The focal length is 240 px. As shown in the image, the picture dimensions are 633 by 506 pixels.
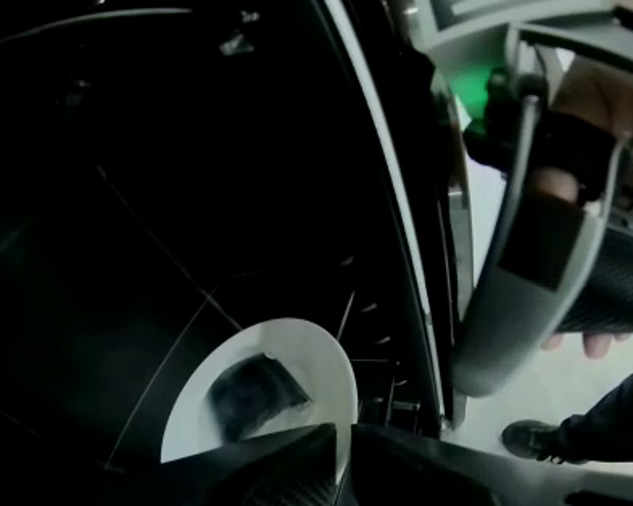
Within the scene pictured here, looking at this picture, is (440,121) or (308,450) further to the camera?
(440,121)

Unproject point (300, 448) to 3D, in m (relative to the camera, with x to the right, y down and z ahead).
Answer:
(-0.007, 0.067, 0.067)

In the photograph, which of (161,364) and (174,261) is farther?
(174,261)

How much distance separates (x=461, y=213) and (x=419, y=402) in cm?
40.2

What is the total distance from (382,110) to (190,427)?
0.865ft

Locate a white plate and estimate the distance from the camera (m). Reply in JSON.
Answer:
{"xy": [324, 360], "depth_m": 0.129}

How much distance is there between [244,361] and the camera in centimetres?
15.4

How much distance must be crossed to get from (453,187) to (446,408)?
20.50 inches

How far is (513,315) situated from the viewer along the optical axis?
0.186 ft

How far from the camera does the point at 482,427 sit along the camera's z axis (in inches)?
18.29

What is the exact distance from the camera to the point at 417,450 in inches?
2.23

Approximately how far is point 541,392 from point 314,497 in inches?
31.82

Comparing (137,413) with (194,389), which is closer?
(194,389)

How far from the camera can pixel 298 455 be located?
0.06 m

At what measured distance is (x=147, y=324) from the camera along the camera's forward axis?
0.27 meters

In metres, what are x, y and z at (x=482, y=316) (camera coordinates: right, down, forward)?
(0.051, 0.017, 0.063)

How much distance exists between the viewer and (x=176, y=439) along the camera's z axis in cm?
12.4

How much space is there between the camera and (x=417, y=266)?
24.1cm
